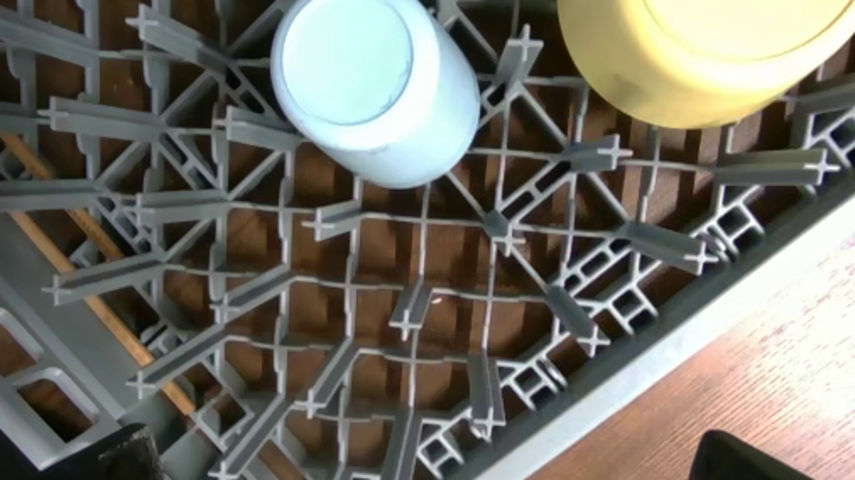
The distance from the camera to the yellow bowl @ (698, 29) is 19.0 cm.
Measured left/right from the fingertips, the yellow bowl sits 9.7 cm to the right.
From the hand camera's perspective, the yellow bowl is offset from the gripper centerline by 6.4 cm up.
